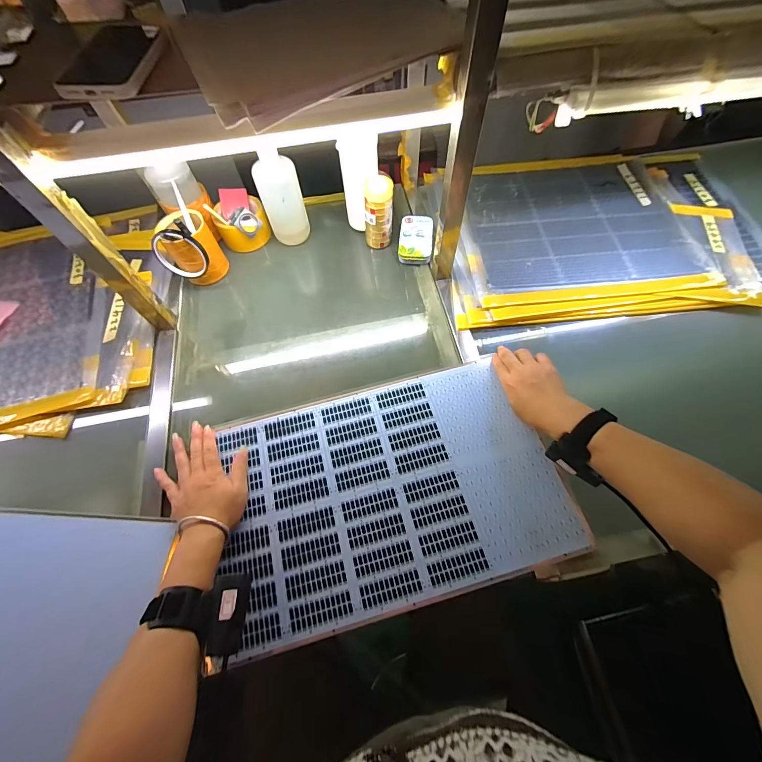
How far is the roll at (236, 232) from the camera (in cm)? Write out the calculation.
Edges: (248, 196), (262, 247)
Actual size ≈ 10.3 cm
Apparent size = √((262 − 248)² + (247 − 196)²) = 53 px
Focal length ≈ 340 px
Depth = focal length × actual size ÷ apparent size = 340 × 10.3 ÷ 53 = 66.1 cm
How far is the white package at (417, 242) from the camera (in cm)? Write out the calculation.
Edges: (415, 215), (415, 264)
Actual size ≈ 9.6 cm
Apparent size = 264 − 215 = 49 px
Depth = focal length × actual size ÷ apparent size = 340 × 9.6 ÷ 49 = 66.6 cm
